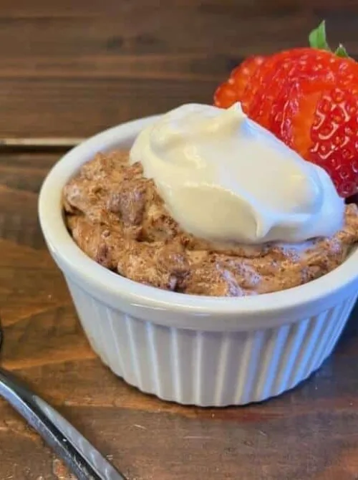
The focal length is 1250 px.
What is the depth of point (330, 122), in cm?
32.2
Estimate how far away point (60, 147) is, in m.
0.418
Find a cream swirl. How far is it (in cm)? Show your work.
Location: (235, 179)
Endpoints: (137, 136), (341, 225)
Span in the image = √((341 - 137)² + (225 - 136)²) = 223 px
Real span ≈ 5.5 cm
Depth = focal length × real span / span in the image = 1250 × 5.5 / 223 = 30.8 cm
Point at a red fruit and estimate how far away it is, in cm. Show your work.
Location: (237, 82)
Endpoints: (217, 106), (258, 56)
Span in the image = √((258 - 217)² + (106 - 56)²) = 65 px
Real span ≈ 1.8 cm
Depth = focal length × real span / span in the image = 1250 × 1.8 / 65 = 34.6 cm
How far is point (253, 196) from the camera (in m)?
0.304
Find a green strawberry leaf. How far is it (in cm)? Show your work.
Location: (323, 42)
Endpoints: (311, 31), (349, 57)
Span in the image = √((349 - 311)² + (57 - 31)²) = 46 px
Real span ≈ 1.3 cm
Depth = focal length × real span / span in the image = 1250 × 1.3 / 46 = 35.3 cm
